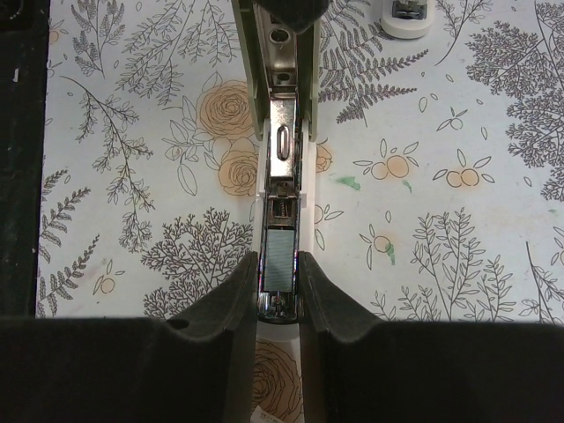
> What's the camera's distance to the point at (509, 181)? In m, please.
0.174 metres.
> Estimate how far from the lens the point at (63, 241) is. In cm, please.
18.3 centimetres.
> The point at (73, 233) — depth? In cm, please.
18.4 centimetres.
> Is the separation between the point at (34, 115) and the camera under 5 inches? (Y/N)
N.
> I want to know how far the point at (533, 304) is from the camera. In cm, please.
15.7 centimetres.
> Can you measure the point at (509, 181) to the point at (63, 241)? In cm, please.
23.5 centimetres.
